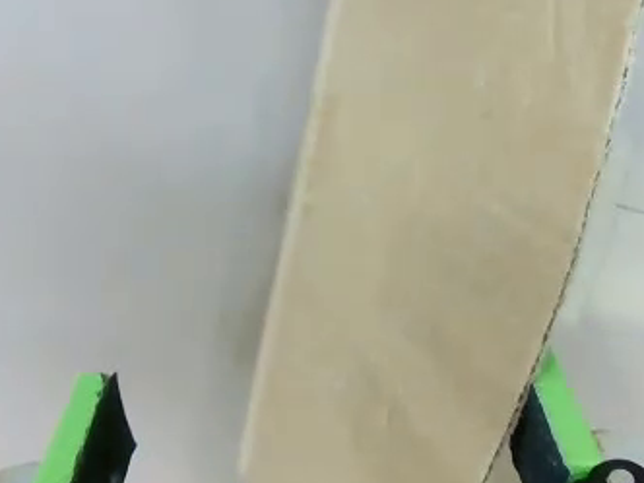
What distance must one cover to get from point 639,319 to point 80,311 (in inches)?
10.67

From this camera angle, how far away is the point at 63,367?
365mm

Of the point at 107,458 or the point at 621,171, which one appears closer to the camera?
the point at 107,458

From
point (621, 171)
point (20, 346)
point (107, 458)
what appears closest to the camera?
point (107, 458)

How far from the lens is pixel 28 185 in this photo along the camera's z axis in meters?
0.34

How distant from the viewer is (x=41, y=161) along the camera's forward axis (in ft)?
1.10

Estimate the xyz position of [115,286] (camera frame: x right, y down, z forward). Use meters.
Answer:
(-0.106, 0.024, 0.353)

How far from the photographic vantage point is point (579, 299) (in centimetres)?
26.7

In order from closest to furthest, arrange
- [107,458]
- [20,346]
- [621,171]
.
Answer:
[107,458], [621,171], [20,346]

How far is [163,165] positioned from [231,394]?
0.13 metres

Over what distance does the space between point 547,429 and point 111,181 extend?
0.885 ft

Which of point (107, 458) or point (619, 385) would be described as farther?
point (619, 385)

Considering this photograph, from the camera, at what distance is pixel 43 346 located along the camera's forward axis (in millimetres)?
362

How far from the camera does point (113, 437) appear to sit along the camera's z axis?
132 mm

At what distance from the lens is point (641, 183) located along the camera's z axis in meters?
0.26

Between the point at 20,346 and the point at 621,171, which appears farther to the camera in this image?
the point at 20,346

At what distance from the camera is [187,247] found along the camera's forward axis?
1.140ft

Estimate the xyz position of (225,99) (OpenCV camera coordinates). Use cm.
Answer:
(-4.6, -6.8, 33.0)

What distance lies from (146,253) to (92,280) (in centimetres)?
3.4

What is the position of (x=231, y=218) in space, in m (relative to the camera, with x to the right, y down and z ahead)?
(-0.044, -0.011, 0.344)

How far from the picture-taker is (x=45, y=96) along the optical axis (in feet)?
1.08

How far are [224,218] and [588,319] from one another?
0.18 metres

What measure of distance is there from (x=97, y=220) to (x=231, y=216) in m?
0.07
